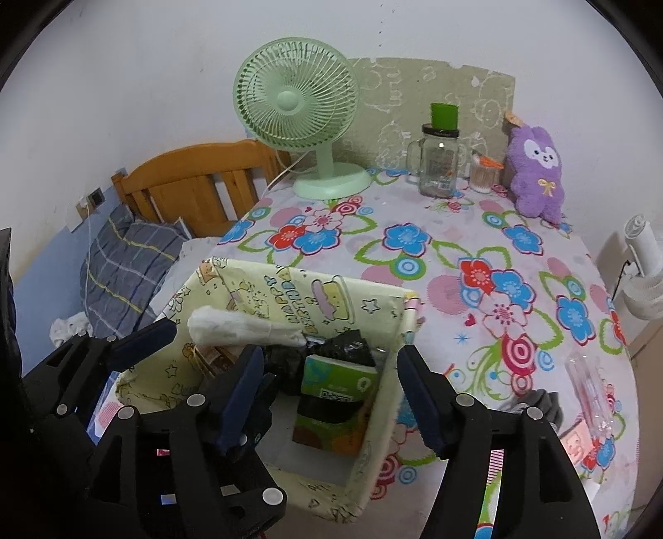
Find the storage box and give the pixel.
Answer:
(385, 398)

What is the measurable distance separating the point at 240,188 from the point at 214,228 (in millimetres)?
237

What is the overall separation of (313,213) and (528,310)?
1.259ft

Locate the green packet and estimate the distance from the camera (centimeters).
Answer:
[335,398], 17.0 centimeters

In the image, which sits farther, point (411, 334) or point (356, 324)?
point (356, 324)

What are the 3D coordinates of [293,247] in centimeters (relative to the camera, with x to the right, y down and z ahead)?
(-5.5, -5.7, 38.9)

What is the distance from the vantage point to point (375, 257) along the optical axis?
34.9 centimetres

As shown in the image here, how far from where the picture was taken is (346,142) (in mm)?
561

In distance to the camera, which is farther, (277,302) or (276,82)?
(276,82)

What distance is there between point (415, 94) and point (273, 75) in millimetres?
320

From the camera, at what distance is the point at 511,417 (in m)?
0.06

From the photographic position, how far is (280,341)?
8.70 inches

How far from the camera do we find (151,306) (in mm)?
483

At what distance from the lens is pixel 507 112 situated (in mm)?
360

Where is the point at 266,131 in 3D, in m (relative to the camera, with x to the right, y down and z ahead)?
(-0.108, -0.263, 0.373)

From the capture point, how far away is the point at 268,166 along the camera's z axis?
62.4 centimetres

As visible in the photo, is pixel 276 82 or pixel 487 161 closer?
pixel 276 82

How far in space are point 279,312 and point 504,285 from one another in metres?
0.28

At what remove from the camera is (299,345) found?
0.23 m
